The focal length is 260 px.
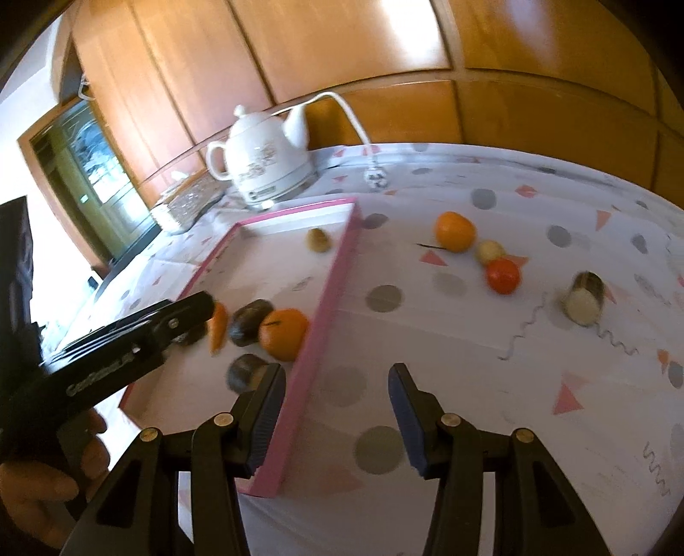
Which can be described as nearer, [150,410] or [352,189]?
[150,410]

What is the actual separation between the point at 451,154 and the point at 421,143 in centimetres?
6.9

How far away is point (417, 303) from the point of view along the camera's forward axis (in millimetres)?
202

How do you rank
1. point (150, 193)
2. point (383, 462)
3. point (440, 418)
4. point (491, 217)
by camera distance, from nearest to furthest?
point (440, 418) → point (383, 462) → point (491, 217) → point (150, 193)

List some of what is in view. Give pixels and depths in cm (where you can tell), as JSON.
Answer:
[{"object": "patterned tablecloth", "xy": [534, 385], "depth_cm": 13.0}, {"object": "cut cylinder", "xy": [583, 297]}, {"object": "pale small fruit", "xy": [490, 250], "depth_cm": 19.6}, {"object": "pink-rimmed tray", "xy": [329, 294], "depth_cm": 20.6}, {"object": "red fruit", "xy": [504, 276], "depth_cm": 17.4}]

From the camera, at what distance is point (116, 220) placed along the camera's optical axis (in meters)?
2.78

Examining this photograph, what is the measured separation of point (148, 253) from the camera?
565 millimetres

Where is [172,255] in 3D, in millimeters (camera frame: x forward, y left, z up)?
(474, 344, 89)

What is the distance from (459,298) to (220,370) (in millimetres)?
213

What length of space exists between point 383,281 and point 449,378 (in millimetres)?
105

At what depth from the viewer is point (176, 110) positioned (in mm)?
551

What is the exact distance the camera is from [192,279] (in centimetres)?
28.8

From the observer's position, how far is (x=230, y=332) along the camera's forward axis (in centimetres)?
20.6

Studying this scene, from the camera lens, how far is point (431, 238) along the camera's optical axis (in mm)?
250

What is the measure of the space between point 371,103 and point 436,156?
0.15 metres

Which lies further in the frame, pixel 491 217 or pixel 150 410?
pixel 491 217

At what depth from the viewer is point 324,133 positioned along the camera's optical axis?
0.46m

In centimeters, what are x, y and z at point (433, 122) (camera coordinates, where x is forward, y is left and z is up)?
(34.9, -16.6, 29.6)
